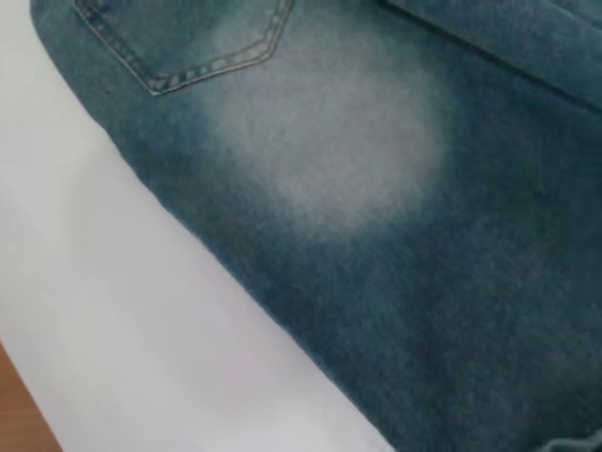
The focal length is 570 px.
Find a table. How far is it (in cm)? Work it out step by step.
Location: (114, 312)
Endpoints: (17, 372), (188, 232)
Size in pixels = sqrt((188 - 17)^2 + (372 - 232)^2) = 221 px
Real size ≈ 9.9 cm
Distance from the camera = focal length * real size / size in pixels = 570 * 9.9 / 221 = 25.5 cm
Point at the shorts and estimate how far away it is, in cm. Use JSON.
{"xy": [376, 188], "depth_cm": 20.8}
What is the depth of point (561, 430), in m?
0.16
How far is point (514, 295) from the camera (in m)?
0.18
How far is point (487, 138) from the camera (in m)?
0.20
